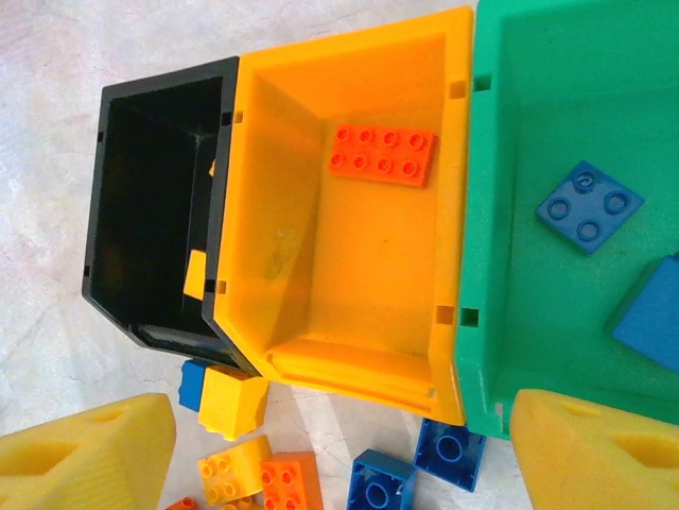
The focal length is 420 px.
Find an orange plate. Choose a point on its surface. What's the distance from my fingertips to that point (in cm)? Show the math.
Where the fingertips would meet: at (341, 413), depth: about 9.3 cm
Orange plate: at (383, 154), depth: about 24.8 cm
Ahead = object depth - fingertip depth = 24.8 - 9.3 = 15.5 cm
Right of the fingertips: about 2.8 cm
Down from the fingertips: about -9.6 cm
Distance = sqrt(ahead^2 + right^2 + down^2) = sqrt(15.5^2 + 2.8^2 + (-9.6)^2) = 18.4 cm
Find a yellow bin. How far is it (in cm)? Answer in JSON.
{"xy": [265, 214], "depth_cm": 23.0}
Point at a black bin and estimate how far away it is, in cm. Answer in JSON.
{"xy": [159, 138], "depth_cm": 30.7}
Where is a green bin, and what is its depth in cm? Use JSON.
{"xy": [499, 214], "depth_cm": 16.8}
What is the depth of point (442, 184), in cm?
16.5
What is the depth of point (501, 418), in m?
0.18
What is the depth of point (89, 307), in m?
0.40
